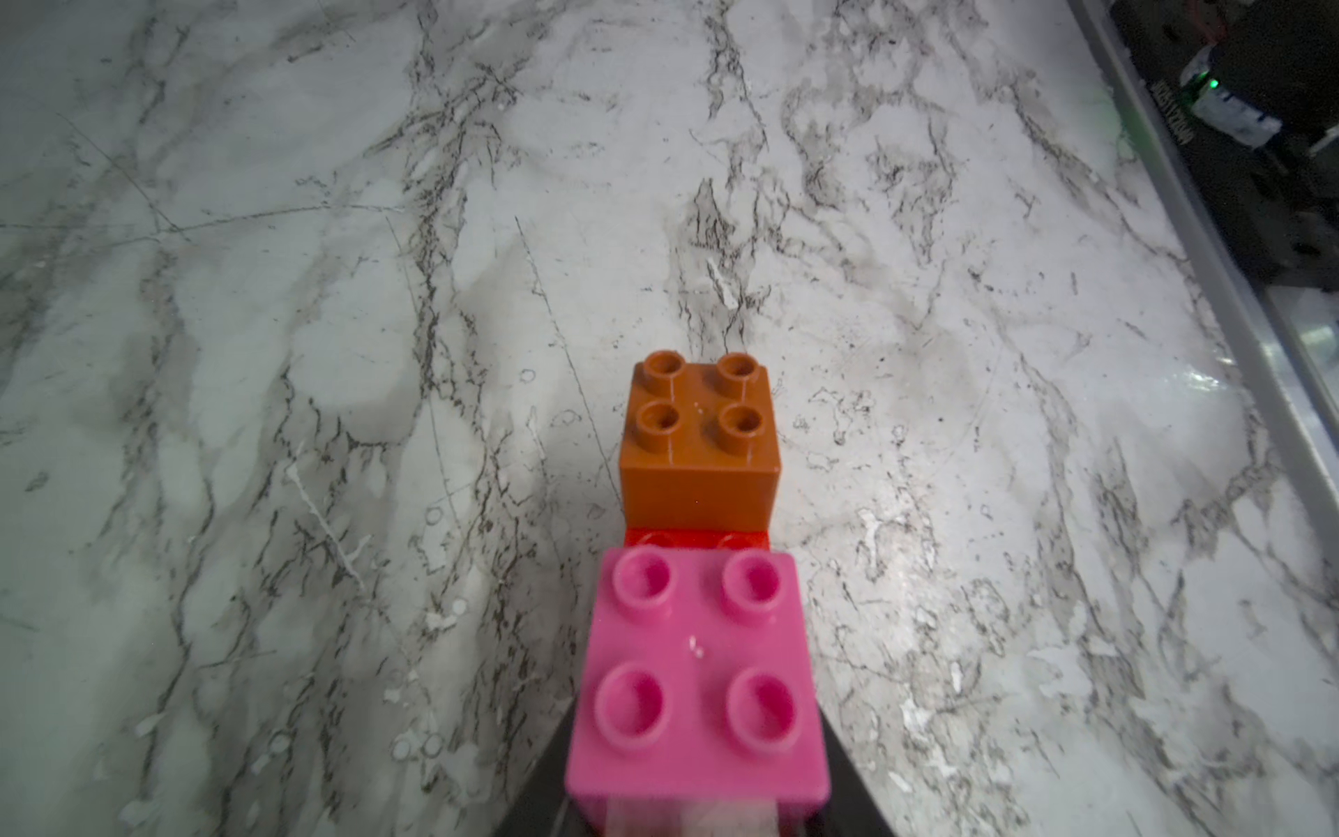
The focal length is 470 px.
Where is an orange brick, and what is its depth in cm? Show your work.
Pixel: (699, 457)
Edges: (698, 528), (703, 364)
Size in pixels = sqrt((703 - 698)**2 + (528 - 364)**2) = 164 px
Actual size ~ 3.3 cm
Distance = focal length * actual size / size in pixels = 470 * 3.3 / 164 = 9.5 cm
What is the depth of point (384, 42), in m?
0.218
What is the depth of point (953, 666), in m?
0.130
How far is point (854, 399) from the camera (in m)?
0.161
